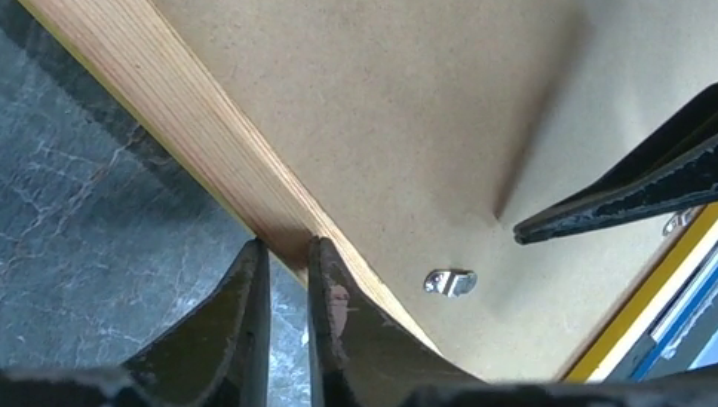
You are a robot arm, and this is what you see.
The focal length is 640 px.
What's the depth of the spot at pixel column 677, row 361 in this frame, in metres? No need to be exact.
around 0.39 metres
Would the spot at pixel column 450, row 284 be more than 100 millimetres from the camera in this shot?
yes
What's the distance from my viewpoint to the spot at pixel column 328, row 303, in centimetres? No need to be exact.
around 10 centimetres
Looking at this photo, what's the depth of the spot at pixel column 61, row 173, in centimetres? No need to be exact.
around 12 centimetres
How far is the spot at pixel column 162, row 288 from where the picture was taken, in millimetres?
around 152 millimetres
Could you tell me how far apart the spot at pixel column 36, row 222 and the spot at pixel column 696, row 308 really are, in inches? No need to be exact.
around 14 inches
